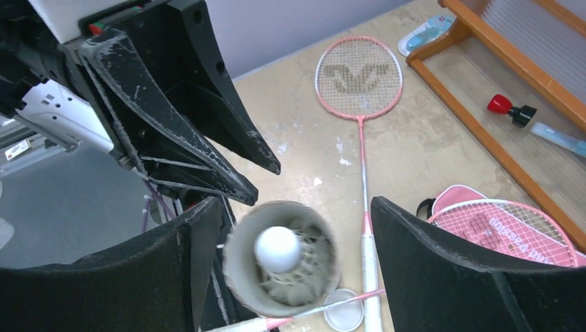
What distance separates point (403, 286) from the camera, in inches? 4.0 inches
Has point (300, 250) got more than 10 inches of space between it and the camera? no
Between point (473, 101) and point (403, 286), how far is it, in inches? 25.9 inches
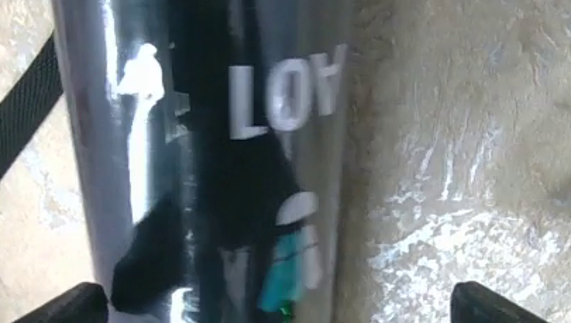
What distance separates point (440, 270) from the camera, in inches? 7.0 inches
Has point (516, 131) got more than 3 inches of space between it and the camera? yes
Between point (525, 184) and point (292, 253), how far is it, in inches? 2.6 inches
